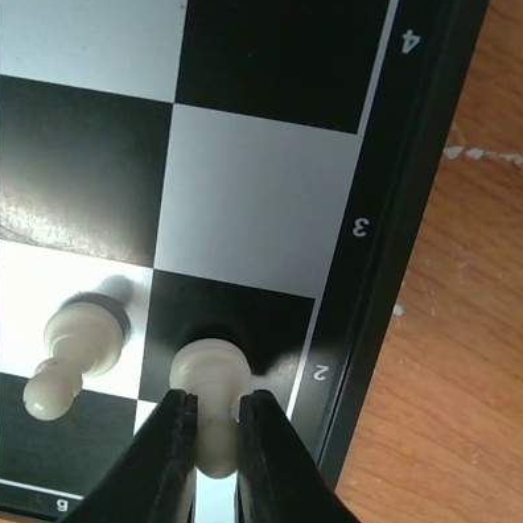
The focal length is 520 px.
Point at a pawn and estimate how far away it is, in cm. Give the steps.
Position in the image: (211, 366)
Edges: (197, 341), (237, 458)
Size in pixels = √((237 - 197)² + (458 - 341)²) = 124 px
Real size ≈ 2.3 cm
Depth = focal length × real size / size in pixels = 520 × 2.3 / 124 = 9.6 cm
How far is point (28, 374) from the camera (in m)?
0.112
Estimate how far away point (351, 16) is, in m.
0.081
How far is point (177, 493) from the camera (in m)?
0.067
